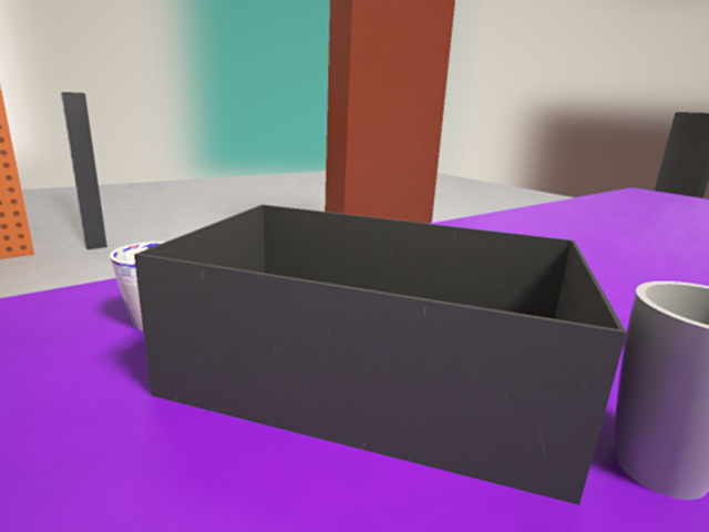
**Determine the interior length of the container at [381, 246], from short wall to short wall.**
22.9 centimeters

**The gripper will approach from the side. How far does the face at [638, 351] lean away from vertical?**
3°

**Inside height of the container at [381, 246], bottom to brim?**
8.6 centimeters

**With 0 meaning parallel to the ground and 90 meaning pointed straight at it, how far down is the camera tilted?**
20°

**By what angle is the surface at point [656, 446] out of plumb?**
8°

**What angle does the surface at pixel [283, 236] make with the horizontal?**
90°

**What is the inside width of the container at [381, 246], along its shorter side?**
13.7 centimeters

